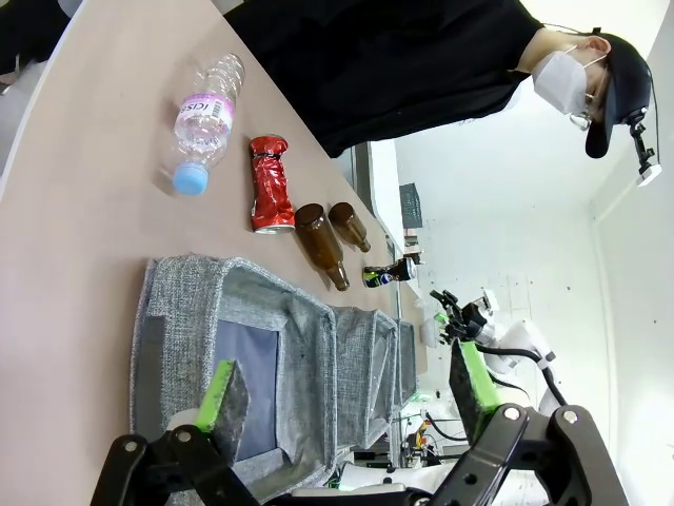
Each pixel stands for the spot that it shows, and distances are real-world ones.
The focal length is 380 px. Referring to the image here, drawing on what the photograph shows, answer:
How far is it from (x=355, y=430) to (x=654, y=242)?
2883 mm

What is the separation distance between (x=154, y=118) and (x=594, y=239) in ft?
13.437

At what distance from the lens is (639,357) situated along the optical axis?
248.1 cm

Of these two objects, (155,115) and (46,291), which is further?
(155,115)

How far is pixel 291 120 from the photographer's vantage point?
63.5 cm

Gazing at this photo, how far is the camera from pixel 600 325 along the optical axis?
3.156m

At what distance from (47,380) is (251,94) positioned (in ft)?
1.463

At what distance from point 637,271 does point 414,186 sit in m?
2.103

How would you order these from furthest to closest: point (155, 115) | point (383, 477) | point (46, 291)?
point (383, 477) → point (155, 115) → point (46, 291)

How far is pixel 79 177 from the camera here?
0.234 meters

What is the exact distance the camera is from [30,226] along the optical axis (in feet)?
0.628

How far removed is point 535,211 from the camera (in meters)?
3.602

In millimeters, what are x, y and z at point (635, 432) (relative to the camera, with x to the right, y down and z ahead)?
(2700, 1571, 2427)

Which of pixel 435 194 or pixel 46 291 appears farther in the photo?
pixel 435 194

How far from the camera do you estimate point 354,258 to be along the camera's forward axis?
909 millimetres

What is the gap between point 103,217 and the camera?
0.257 metres

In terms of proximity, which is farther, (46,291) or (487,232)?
(487,232)

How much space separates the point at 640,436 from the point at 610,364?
0.882 meters

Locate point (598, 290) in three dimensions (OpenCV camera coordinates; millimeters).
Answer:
(2632, 317, 3212)

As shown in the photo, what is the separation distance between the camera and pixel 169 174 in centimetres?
33.3

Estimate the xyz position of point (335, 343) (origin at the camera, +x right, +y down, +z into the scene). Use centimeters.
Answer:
(-0.2, 12.5, 55.9)

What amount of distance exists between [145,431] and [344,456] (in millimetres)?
960

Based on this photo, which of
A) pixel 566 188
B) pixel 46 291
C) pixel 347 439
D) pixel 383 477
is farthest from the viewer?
pixel 566 188
